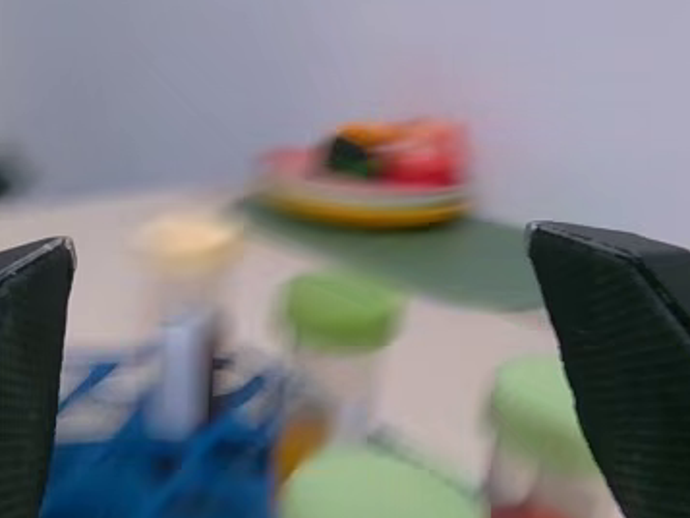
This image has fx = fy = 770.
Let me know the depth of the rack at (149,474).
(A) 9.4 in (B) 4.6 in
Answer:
A
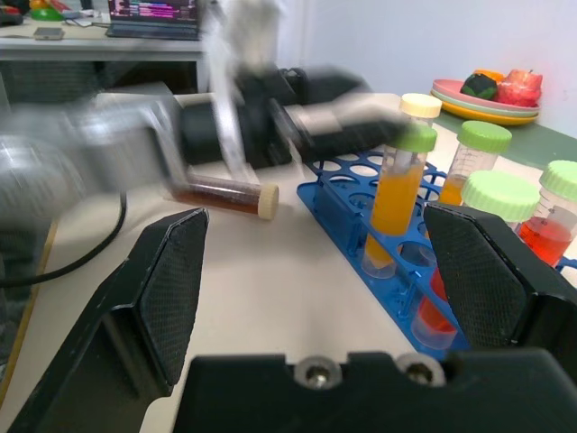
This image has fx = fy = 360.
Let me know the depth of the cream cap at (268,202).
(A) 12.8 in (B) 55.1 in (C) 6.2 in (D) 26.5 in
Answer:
A
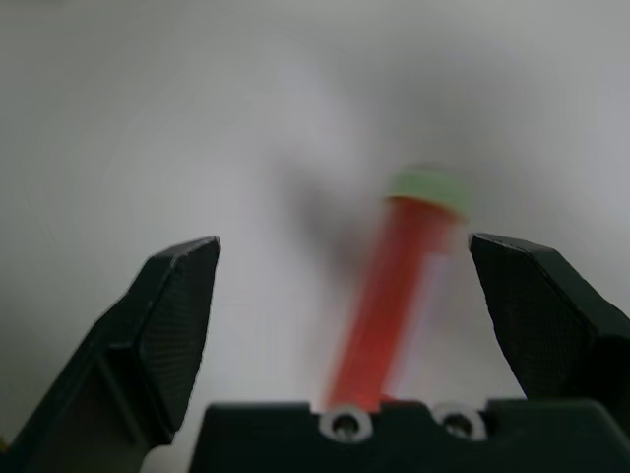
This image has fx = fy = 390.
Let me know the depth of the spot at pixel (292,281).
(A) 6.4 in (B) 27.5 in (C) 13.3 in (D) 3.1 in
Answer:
A
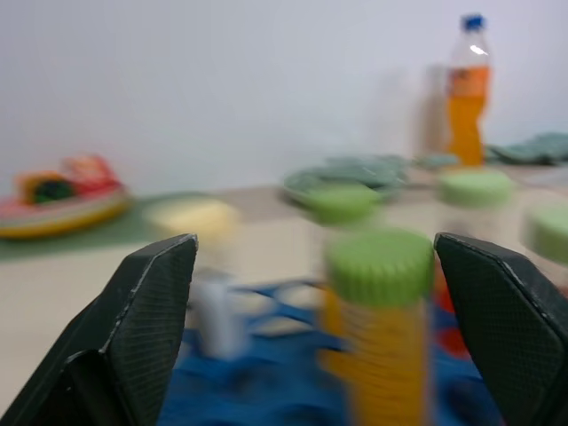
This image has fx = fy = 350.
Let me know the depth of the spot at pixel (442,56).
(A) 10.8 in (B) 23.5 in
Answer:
B
